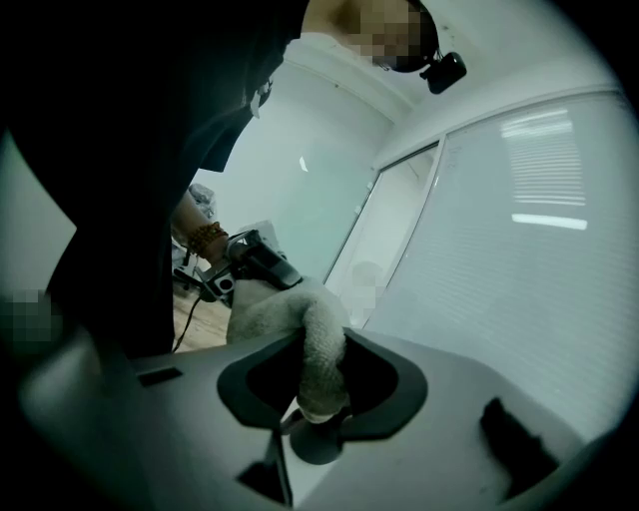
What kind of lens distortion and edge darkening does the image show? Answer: Fisheye curvature with dark corners
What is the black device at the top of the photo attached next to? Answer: The person's head
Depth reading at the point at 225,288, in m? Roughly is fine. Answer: Around 0.2 meters
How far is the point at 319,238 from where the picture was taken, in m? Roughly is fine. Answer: Around 1.7 meters
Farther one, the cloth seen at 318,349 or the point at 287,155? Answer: The point at 287,155
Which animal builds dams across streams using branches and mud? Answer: The beaver
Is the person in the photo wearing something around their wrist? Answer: Yes
